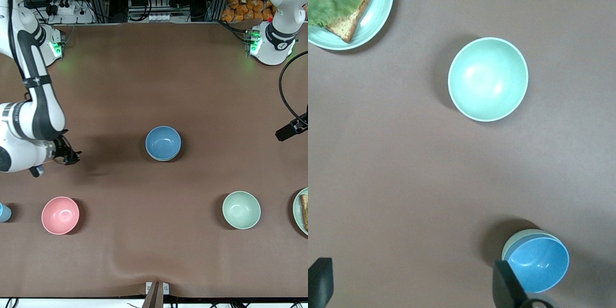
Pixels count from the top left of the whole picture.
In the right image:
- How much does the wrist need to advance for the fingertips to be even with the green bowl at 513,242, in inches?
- ~14.9 inches.
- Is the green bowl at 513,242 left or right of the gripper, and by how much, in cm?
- 17.7 centimeters to the right.
